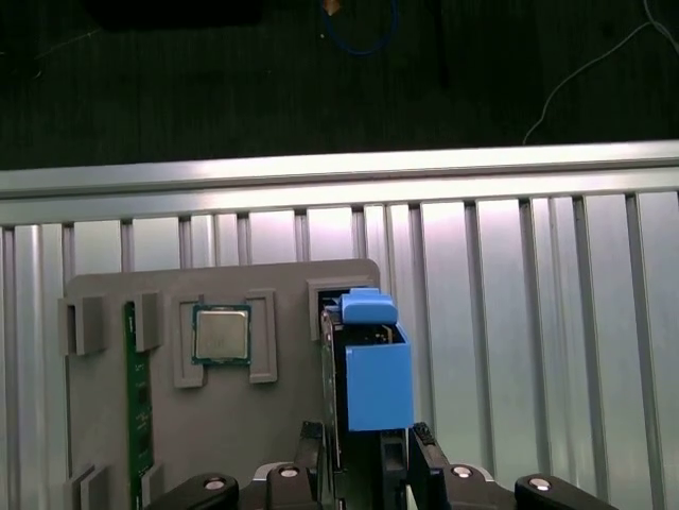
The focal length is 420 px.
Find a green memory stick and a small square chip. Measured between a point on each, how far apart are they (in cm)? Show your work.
Green memory stick: pixel (140, 425), depth ≈ 25.6 cm
Small square chip: pixel (220, 324), depth ≈ 26.2 cm
Gap across the image ≈ 7.8 cm
Depth gap = 26.2 − 25.6 = 0.6 cm
Straight-line distance = √(gap across the image² + depth gap²) = √(7.8² + 0.6²) = 7.8 cm
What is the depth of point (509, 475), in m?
0.285
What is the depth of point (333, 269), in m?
0.280
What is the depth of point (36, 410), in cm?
27.3
